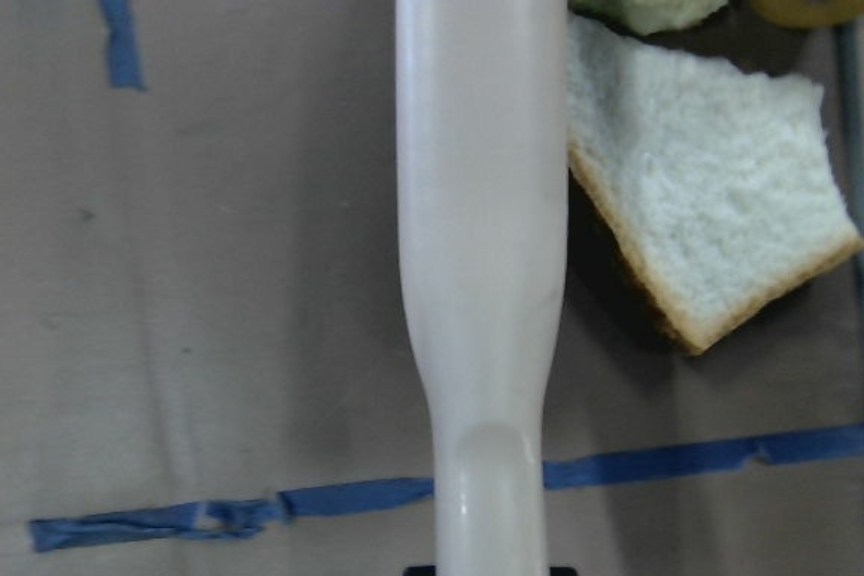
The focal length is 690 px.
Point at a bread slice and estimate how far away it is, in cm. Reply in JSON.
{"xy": [699, 157], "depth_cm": 18.9}
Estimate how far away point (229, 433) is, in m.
0.220
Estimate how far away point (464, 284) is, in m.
0.138
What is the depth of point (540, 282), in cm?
14.1
